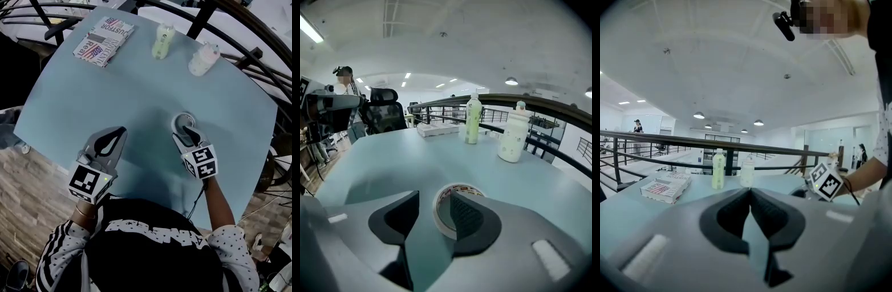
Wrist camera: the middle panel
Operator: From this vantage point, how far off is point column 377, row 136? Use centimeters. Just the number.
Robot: 50.7
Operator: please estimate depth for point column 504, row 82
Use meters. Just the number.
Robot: 3.902
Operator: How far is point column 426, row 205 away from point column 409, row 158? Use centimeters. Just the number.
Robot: 17.7
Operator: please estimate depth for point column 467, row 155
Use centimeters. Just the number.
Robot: 30.7
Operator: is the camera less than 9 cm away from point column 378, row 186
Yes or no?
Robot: No.
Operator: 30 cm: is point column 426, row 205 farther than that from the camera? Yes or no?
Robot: No.
